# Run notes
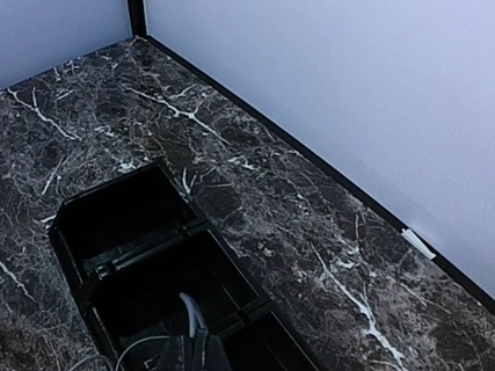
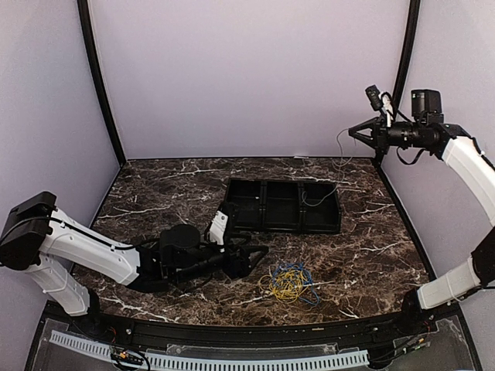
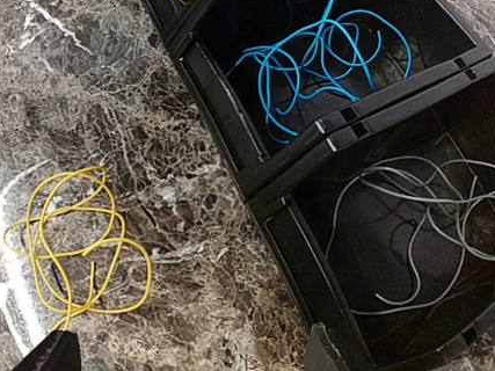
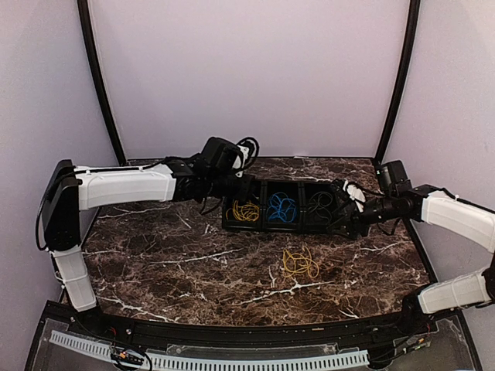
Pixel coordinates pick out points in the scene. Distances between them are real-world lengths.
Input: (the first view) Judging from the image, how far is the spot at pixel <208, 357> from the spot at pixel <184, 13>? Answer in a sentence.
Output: The distance separating the spot at pixel <208, 357> and the spot at pixel <184, 13> is roughly 0.805m.
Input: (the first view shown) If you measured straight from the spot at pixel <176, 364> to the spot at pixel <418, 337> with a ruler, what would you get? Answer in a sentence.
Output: In the real scene, the spot at pixel <176, 364> and the spot at pixel <418, 337> are separated by 0.461m, point to point.
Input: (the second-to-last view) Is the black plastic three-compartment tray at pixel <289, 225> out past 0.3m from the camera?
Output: No.
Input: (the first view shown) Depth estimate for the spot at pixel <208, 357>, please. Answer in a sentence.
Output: In camera coordinates, the spot at pixel <208, 357> has a depth of 0.083m.
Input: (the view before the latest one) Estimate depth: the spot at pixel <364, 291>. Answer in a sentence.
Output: The distance between the lens and the spot at pixel <364, 291> is 0.233m.
